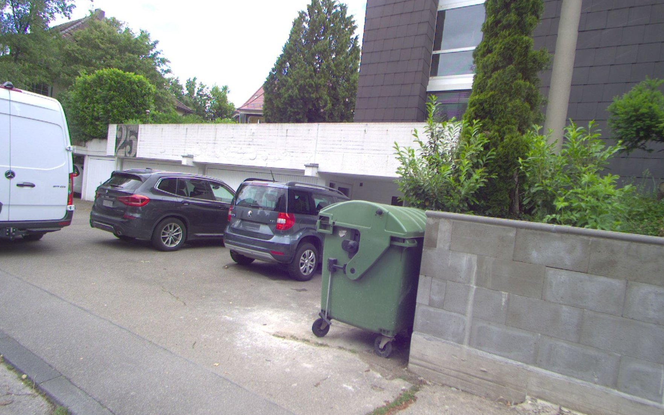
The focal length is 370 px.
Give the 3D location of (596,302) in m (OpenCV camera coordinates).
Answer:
(1.91, 0.66, 2.65)

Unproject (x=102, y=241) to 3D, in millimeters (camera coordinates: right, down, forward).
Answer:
(-5068, 734, 8175)

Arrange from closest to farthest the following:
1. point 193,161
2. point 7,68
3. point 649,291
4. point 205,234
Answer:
point 649,291
point 205,234
point 193,161
point 7,68

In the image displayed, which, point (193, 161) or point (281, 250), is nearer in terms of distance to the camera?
point (281, 250)

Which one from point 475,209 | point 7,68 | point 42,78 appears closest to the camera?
point 475,209

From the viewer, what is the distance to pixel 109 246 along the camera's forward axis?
302 inches

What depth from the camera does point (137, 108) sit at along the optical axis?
16744 mm

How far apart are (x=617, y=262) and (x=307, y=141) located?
8.84 m

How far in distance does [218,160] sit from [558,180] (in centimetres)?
1070

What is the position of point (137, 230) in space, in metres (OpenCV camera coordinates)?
(-3.81, 0.44, 7.26)

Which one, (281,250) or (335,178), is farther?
(335,178)

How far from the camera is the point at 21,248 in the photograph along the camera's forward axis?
6663mm

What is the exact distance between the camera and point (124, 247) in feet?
25.4

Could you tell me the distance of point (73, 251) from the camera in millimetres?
6780

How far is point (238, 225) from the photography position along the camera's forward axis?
6.64 meters

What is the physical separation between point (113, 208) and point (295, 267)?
3989 millimetres

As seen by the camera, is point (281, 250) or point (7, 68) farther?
point (7, 68)

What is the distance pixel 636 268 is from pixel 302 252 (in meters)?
4.63

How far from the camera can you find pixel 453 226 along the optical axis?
320 centimetres

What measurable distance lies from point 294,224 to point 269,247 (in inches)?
21.2

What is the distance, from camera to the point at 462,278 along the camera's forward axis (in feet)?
10.3

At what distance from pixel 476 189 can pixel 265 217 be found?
135 inches

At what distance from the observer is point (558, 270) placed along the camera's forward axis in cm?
278
